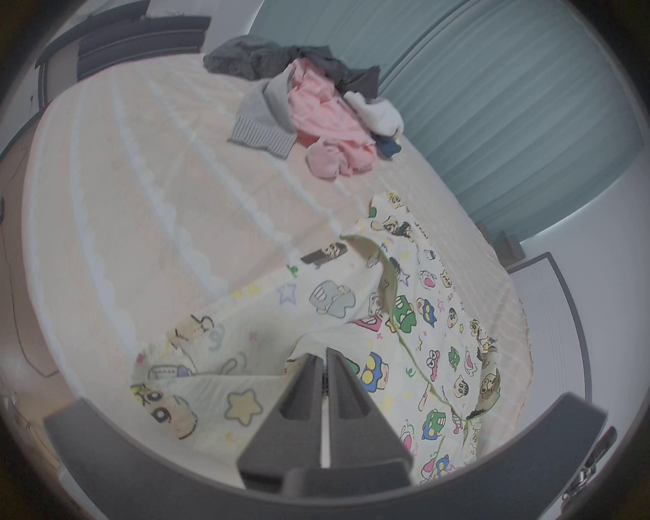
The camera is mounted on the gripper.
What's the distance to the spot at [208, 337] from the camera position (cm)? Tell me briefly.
The camera is separated from the spot at [208, 337] by 10.8 cm.

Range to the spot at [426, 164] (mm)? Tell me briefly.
The z-distance from the camera to the spot at [426, 164] is 867 mm.

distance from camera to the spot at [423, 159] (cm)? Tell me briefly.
The spot at [423, 159] appears at a camera distance of 87.9 cm.

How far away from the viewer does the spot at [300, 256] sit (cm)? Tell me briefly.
The distance between the lens and the spot at [300, 256] is 18.1 cm.

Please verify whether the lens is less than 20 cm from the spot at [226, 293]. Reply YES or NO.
YES

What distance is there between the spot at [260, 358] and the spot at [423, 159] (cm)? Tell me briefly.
distance from the spot at [260, 358] to the spot at [423, 159] is roughly 120.6 cm

